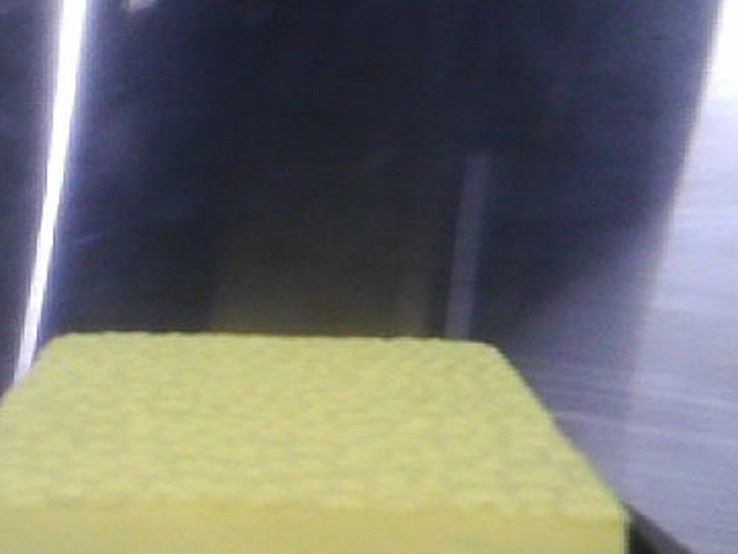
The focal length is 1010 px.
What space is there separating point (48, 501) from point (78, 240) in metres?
0.14

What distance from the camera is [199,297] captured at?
0.655 ft

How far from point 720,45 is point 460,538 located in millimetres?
156

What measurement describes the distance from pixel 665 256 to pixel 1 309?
0.430 ft

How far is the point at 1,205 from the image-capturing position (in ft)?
0.65

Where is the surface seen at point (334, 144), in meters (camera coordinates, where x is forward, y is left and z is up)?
(0.201, 0.007, 0.026)

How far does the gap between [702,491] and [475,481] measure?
0.14 meters

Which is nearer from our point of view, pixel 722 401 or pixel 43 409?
pixel 43 409

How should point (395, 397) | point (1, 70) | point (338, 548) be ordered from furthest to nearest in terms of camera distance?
point (1, 70) → point (395, 397) → point (338, 548)

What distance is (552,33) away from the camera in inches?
7.98

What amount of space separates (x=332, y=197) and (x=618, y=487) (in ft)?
0.25

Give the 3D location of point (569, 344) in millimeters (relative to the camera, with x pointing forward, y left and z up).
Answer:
(201, -39, -13)

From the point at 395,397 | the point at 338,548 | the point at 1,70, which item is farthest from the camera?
the point at 1,70

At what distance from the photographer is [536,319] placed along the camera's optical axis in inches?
7.92

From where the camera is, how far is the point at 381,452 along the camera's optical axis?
0.273ft

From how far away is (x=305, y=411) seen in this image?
0.301 ft

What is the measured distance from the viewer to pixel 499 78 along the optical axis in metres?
0.20

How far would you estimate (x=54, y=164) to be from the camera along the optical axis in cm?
19.9

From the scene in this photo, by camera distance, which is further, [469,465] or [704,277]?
[704,277]

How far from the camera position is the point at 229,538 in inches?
2.85

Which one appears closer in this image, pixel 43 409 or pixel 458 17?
pixel 43 409

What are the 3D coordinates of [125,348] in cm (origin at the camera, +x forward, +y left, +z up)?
(10.7, 2.6, -0.8)
